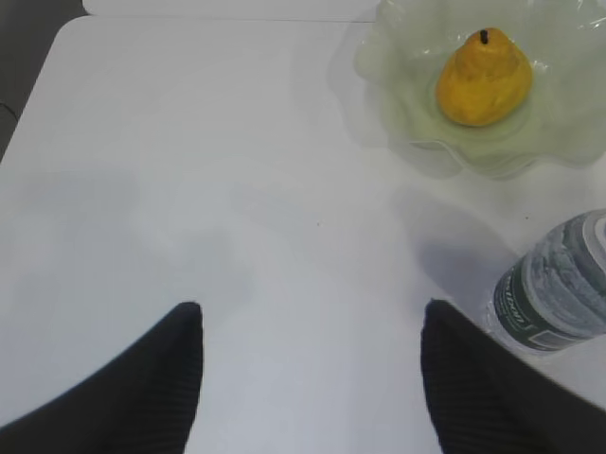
Query: How far in the gripper's pointing direction does the bottle located at 547,305 lie beyond the fingertips?
Result: Something like 0.113 meters.
Query: If you want to line up with the bottle located at 547,305, is it a left or a right move?
Result: Confirmed: right.
